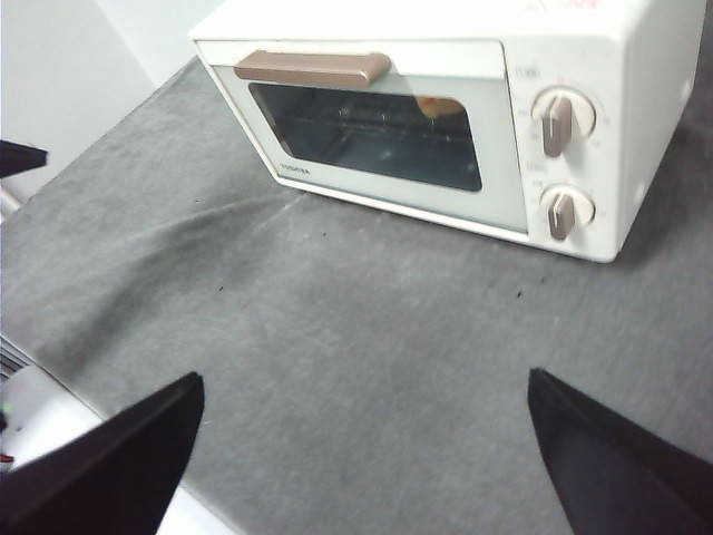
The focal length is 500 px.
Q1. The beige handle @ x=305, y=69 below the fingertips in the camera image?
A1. No.

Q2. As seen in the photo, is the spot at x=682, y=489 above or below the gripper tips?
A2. Below.

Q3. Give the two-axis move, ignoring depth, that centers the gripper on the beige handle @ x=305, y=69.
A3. Left 4.3 centimeters and up 7.3 centimeters.

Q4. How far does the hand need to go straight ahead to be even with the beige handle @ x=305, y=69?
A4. Approximately 28.2 centimeters.

